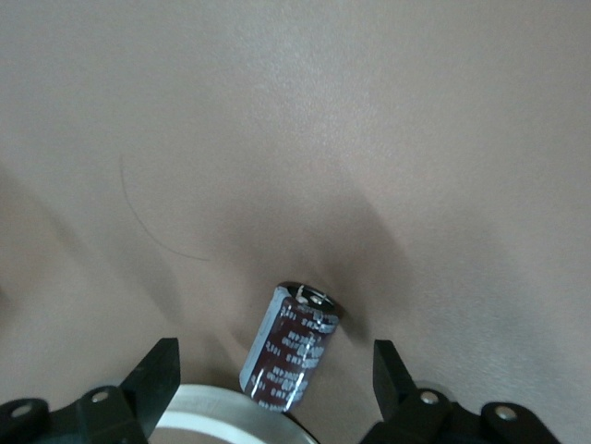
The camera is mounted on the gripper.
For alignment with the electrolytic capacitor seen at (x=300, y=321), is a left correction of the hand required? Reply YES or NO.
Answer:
NO
